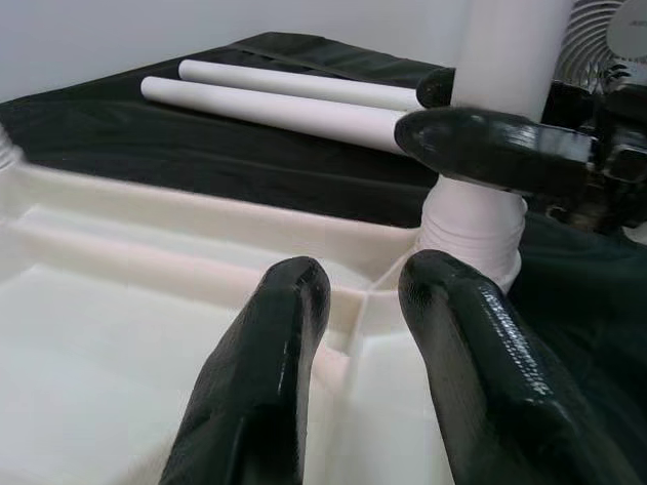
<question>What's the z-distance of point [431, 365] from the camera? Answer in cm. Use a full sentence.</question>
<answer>The camera is separated from point [431, 365] by 8.2 cm.</answer>
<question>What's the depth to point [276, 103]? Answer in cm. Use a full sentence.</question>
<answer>The distance from the camera to point [276, 103] is 38.2 cm.</answer>
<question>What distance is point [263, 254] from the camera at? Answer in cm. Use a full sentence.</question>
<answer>Point [263, 254] sits 23.8 cm from the camera.</answer>
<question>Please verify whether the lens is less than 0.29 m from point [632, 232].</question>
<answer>Yes.</answer>
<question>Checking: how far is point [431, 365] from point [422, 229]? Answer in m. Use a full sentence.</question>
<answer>The real-world distance between point [431, 365] and point [422, 229] is approximately 0.118 m.</answer>
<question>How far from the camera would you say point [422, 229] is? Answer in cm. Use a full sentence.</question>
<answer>Point [422, 229] is at a depth of 19.3 cm.</answer>
